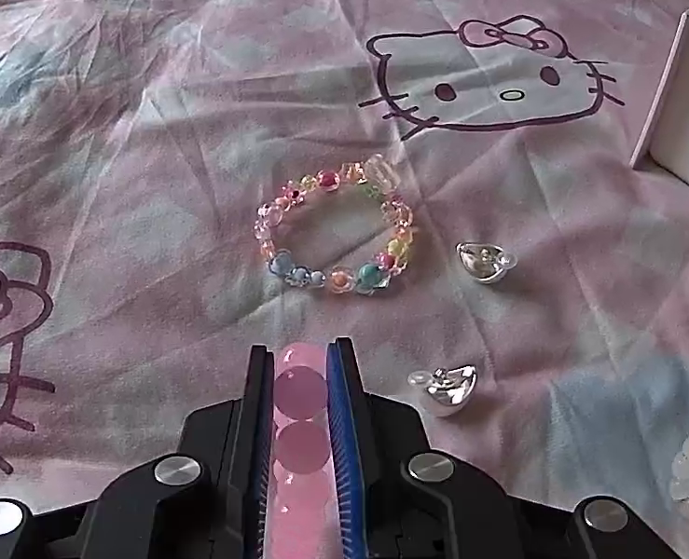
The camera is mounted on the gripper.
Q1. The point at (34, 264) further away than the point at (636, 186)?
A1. No.

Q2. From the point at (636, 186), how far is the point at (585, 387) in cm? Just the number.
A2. 13.0

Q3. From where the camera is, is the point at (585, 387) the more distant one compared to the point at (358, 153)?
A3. No.

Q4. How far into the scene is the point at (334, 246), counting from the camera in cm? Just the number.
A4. 26.5

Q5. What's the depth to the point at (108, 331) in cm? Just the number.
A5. 22.6

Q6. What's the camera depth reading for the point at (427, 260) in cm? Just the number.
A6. 26.3

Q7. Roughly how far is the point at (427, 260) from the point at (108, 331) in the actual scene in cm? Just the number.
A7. 14.5

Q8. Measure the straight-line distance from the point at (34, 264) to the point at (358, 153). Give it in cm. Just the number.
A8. 17.5

